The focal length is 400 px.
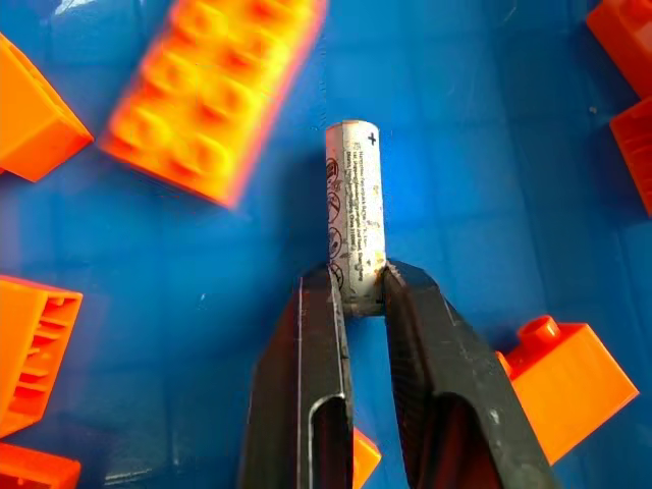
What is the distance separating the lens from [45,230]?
0.102m

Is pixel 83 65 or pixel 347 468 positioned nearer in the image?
pixel 347 468

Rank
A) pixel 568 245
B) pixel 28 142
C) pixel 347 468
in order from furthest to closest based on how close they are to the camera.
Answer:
pixel 568 245, pixel 28 142, pixel 347 468

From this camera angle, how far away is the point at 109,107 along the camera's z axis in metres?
0.106

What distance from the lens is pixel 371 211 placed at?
0.313ft

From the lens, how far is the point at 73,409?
98 mm

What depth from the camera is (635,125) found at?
0.365 ft

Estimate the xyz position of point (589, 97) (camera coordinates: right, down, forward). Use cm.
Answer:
(8.1, -4.4, 12.0)

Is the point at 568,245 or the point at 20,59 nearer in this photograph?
the point at 20,59

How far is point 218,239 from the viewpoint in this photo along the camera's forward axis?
4.14 inches

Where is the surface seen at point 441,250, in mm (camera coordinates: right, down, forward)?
(33, 2, 111)

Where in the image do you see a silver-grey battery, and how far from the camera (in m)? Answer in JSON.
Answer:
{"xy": [355, 229], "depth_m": 0.094}

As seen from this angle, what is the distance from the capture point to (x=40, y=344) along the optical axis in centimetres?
9.0

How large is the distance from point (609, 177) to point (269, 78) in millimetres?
101

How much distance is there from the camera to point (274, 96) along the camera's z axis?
11.0cm

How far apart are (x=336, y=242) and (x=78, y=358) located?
7.1 cm

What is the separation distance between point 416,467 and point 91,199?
9.7 centimetres

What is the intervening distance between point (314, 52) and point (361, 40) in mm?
15
